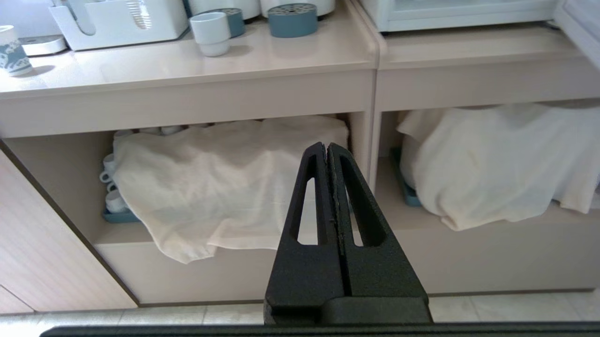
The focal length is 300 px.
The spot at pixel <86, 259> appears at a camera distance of 0.925 meters.
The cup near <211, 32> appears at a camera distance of 0.617 meters.
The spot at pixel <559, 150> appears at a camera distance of 0.777 meters.
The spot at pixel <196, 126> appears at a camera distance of 0.960 meters.
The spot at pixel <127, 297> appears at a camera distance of 1.073 meters.
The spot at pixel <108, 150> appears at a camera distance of 1.005 meters.
